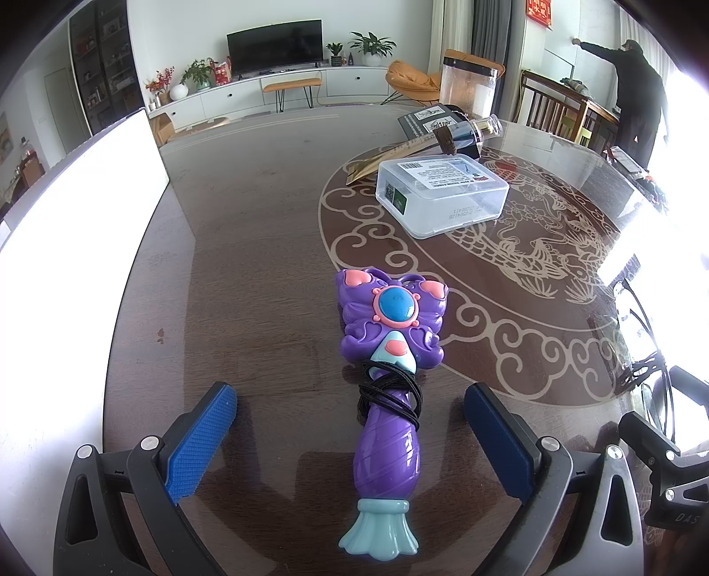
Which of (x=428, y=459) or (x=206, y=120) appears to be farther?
(x=206, y=120)

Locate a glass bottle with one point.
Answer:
(469, 131)

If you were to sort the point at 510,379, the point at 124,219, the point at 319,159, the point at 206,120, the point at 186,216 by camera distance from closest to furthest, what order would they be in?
the point at 510,379 → the point at 124,219 → the point at 186,216 → the point at 319,159 → the point at 206,120

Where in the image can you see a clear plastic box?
(440, 190)

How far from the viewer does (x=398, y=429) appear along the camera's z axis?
8.0 cm

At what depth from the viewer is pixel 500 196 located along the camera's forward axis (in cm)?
16.7

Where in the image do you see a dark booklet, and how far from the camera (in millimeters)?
(427, 121), 213 millimeters

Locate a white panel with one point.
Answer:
(75, 221)

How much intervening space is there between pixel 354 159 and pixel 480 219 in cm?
13.8

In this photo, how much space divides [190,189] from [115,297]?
14.1 centimetres

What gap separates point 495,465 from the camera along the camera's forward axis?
0.239 feet

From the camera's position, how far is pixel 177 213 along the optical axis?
0.20 m

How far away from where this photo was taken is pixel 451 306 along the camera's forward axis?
14.0 centimetres

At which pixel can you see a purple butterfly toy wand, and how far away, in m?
(384, 367), 0.094 m

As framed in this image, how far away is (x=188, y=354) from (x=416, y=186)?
0.16 metres

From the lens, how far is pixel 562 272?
0.514 feet

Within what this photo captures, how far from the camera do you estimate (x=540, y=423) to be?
10.0cm

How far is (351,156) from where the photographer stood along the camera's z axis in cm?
24.6

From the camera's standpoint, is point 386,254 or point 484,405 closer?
point 484,405

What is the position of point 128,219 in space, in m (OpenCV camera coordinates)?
(-0.180, -0.072, 0.162)

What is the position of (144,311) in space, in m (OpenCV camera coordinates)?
(-0.131, 0.003, 0.140)

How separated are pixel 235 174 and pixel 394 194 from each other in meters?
0.17
